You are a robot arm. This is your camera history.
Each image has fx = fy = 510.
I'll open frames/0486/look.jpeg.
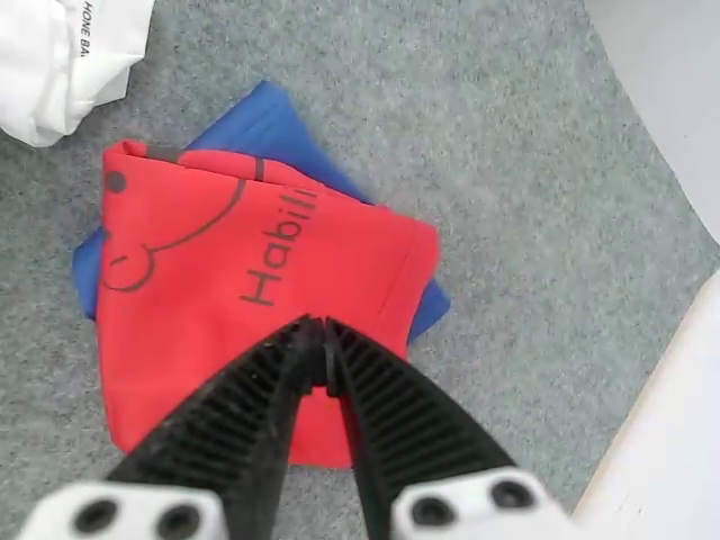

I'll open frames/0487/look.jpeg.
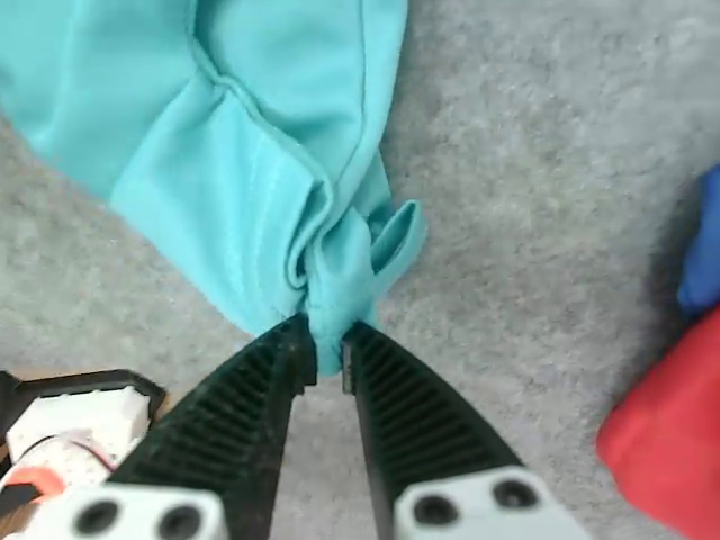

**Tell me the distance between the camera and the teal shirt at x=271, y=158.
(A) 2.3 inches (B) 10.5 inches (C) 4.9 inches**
(C) 4.9 inches

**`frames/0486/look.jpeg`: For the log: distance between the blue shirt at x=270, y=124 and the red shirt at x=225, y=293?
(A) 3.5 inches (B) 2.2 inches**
(A) 3.5 inches

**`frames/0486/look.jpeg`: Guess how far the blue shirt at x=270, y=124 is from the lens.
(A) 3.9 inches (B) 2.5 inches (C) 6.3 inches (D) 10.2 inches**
(D) 10.2 inches

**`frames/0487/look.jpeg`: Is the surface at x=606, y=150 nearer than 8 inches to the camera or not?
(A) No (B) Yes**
(B) Yes

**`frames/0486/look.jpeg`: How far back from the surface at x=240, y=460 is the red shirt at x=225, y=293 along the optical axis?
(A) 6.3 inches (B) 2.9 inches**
(A) 6.3 inches

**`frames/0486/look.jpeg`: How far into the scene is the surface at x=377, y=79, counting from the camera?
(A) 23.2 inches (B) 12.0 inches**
(B) 12.0 inches

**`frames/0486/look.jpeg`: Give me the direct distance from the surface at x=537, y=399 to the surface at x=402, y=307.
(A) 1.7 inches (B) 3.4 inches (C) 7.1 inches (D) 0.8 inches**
(C) 7.1 inches

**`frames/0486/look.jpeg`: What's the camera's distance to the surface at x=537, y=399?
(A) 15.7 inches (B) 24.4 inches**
(A) 15.7 inches

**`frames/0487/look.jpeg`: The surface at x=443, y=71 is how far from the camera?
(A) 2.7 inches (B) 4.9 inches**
(B) 4.9 inches

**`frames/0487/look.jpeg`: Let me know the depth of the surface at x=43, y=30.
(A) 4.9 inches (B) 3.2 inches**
(A) 4.9 inches

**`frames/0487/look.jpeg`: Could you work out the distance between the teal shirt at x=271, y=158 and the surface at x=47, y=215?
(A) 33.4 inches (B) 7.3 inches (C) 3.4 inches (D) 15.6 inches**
(C) 3.4 inches

